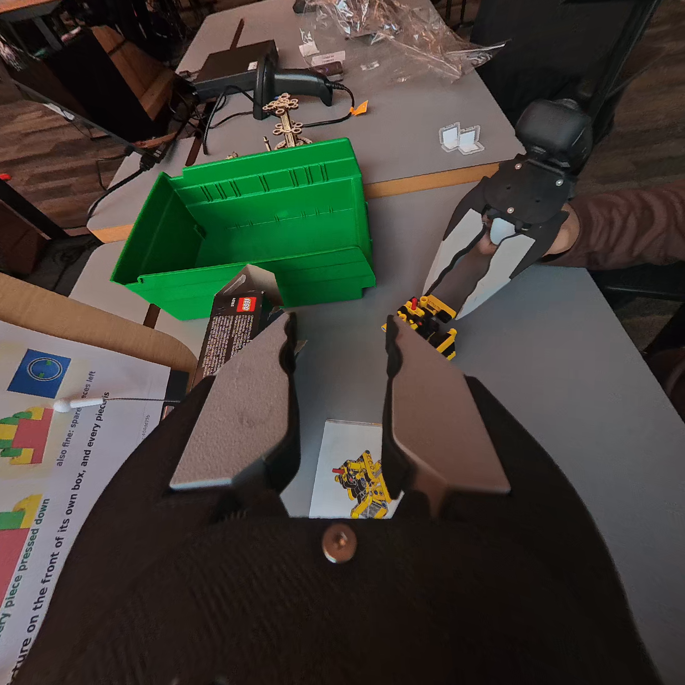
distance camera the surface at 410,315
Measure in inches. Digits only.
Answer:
11.9
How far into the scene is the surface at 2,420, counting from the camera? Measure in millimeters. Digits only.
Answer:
177
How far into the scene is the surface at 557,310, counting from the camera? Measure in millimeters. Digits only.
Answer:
336
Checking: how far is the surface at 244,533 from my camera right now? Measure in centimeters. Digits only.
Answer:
5.1
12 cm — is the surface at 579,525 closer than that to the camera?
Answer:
Yes
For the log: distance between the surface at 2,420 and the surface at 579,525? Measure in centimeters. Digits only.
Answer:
28.3
